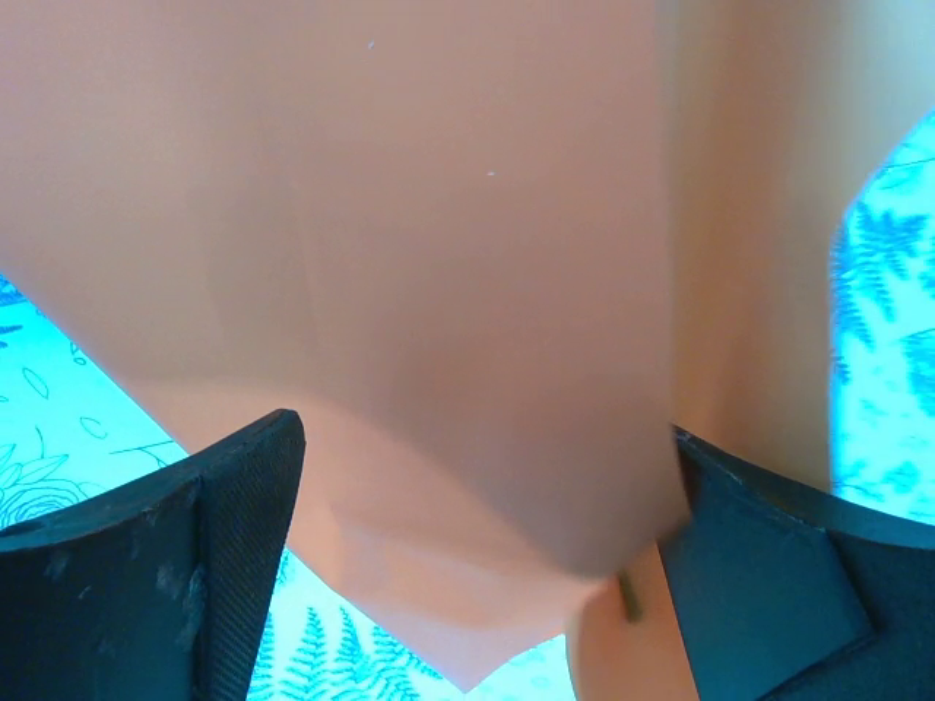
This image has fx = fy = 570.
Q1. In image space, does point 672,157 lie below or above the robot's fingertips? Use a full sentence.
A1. Point 672,157 appears above the robot's fingertips in the picture.

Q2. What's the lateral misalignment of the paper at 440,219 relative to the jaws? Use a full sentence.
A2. The lateral offset of the paper at 440,219 from the gripper fingertips is 0.4 in to the left.

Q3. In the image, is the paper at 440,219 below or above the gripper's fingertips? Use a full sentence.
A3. In the image, the paper at 440,219 is above the gripper's fingertips.

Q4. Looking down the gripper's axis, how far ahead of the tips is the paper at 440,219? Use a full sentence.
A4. For the fingertips to be even with the paper at 440,219, the arm must advance 3.9 in.

